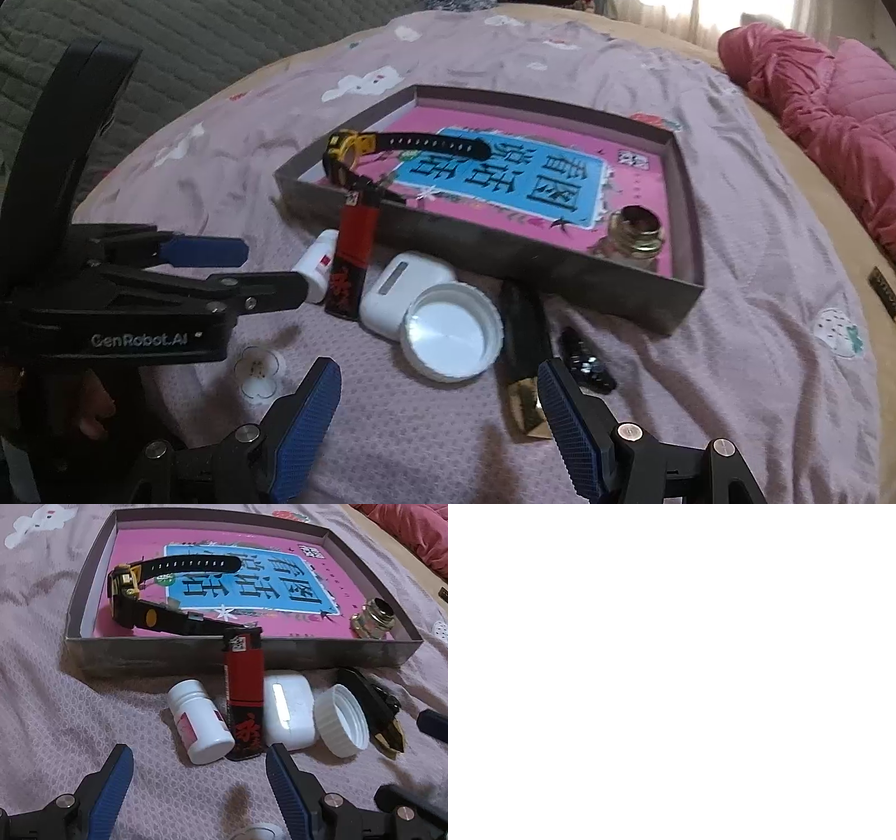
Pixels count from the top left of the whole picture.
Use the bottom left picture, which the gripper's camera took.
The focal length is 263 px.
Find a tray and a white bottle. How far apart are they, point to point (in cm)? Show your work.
Tray: pixel (190, 653), depth ≈ 16.1 cm
White bottle: pixel (202, 721), depth ≈ 14.4 cm
Offset across the image ≈ 4.0 cm
Depth offset = 16.1 - 14.4 = 1.7 cm
Total distance = √(offset across the image² + depth offset²) = √(4.0² + 1.7²) = 4.3 cm
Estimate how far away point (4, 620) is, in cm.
18.6
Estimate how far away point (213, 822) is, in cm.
12.6
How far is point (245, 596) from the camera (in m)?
0.224
